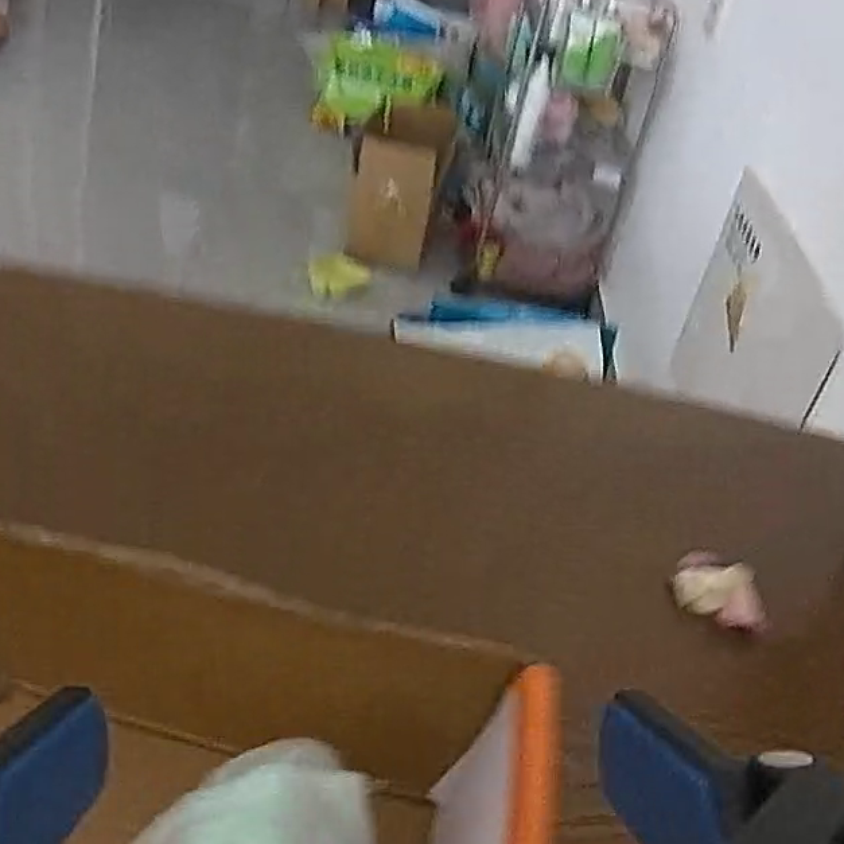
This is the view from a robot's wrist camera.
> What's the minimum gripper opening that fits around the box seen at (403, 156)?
0.173 m
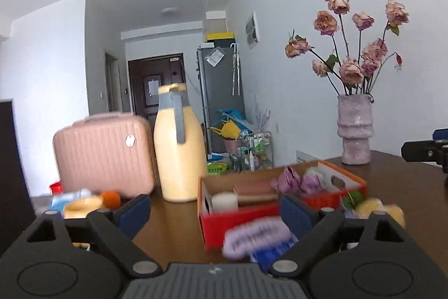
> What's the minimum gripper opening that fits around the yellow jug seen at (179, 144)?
0.133 m
